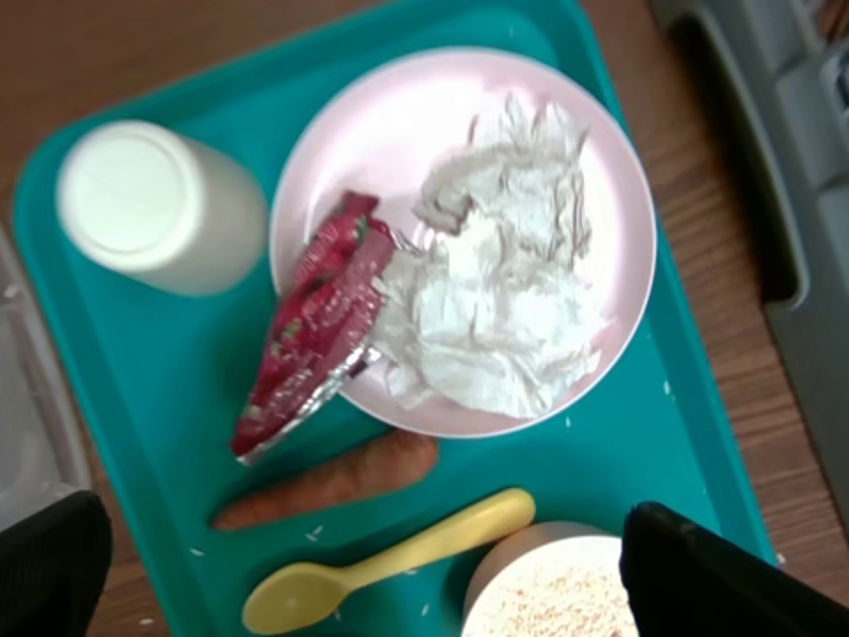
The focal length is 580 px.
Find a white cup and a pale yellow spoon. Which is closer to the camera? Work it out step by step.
White cup: pixel (163, 211), depth ≈ 21.6 cm
Pale yellow spoon: pixel (301, 593), depth ≈ 29.5 cm
Compare the depths: 21.6 < 29.5
Closer to the camera: white cup
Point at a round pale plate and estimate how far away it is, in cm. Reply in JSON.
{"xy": [391, 124], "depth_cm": 28.5}
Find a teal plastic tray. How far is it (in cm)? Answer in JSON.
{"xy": [160, 351], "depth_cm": 30.2}
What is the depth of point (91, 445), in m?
0.301
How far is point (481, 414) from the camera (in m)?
0.285
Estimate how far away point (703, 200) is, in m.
0.299
